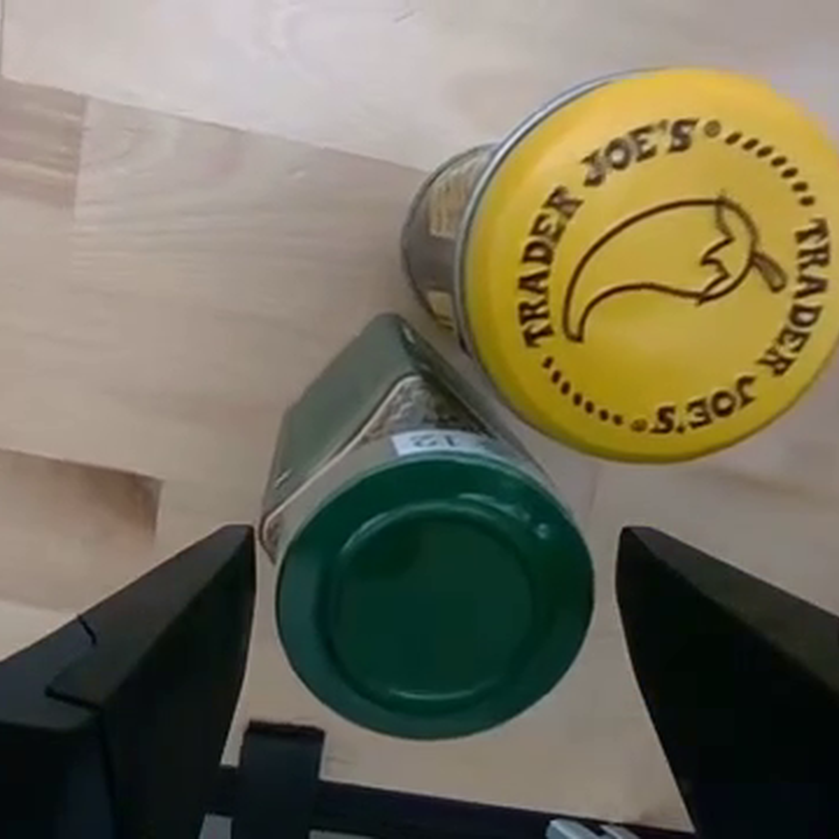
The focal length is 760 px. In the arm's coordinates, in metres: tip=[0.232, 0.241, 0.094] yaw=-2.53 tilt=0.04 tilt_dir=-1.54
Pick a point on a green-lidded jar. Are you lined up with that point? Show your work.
Green-lidded jar: pixel (434, 593)
Where the gripper would land: (435, 552)
Gap right in the picture ≈ -0.001 m
Gap up in the picture ≈ -0.002 m
Picture right, in the arm's axes = (cos(yaw), sin(yaw)) = (cos(-2.53), sin(-2.53)) = (-0.819, -0.574)
Picture up, in the arm's axes = (-sin(yaw), cos(yaw)) = (0.574, -0.819)
Move = gap right * picture right + gap up * picture up = -0.001 * (-0.819, -0.574) + (-0.002) * (0.574, -0.819) = (0.000, 0.002) m
Goal = tip + move = (0.232, 0.241) + (0.000, 0.002) = (0.232, 0.243) m
Distance to move = sqrt(0.000^2 + 0.002^2) = 0.002 m
Lined up (within 0.02 m)? 0.002 < 0.02, so yes
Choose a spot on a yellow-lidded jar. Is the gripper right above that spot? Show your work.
Yellow-lidded jar: pixel (658, 257)
Where the gripper would land: (435, 552)
Gap right in the picture ≈ 0.025 m
Gap up in the picture ≈ 0.042 m
Picture right, in the arm's axes = (cos(yaw), sin(yaw)) = (cos(-2.53), sin(-2.53)) = (-0.819, -0.574)
Picture up, in the arm's axes = (-sin(yaw), cos(yaw)) = (0.574, -0.819)
Move = gap right * picture right + gap up * picture up = 0.025 * (-0.819, -0.574) + 0.042 * (0.574, -0.819) = (0.004, -0.049) m
Goal = tip + move = (0.232, 0.241) + (0.004, -0.049) = (0.236, 0.192) m
Distance to move = sqrt(0.004^2 + (-0.049)^2) = 0.049 m
Lined up (within 0.02 m)? 0.049 >= 0.02, so no
